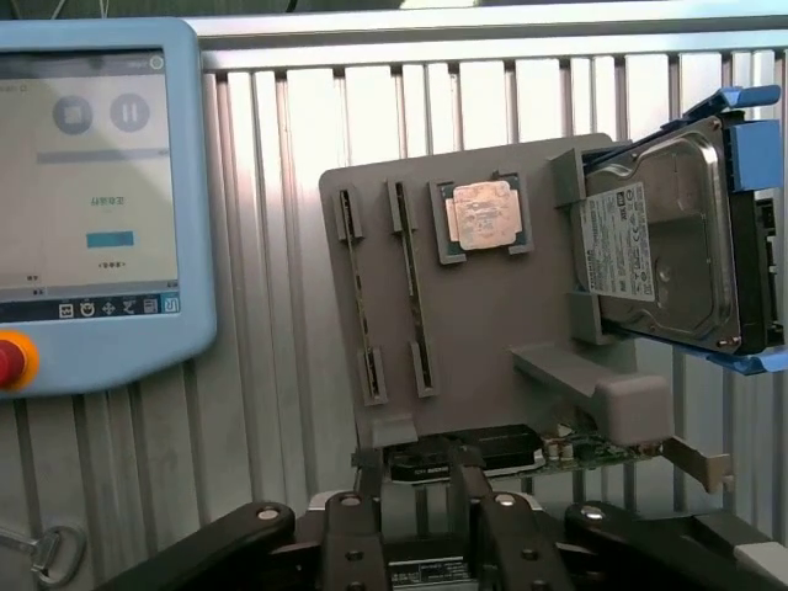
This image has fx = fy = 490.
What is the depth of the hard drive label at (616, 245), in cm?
27.7
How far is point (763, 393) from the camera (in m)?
0.367
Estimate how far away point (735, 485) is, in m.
0.371
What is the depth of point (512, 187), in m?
0.324
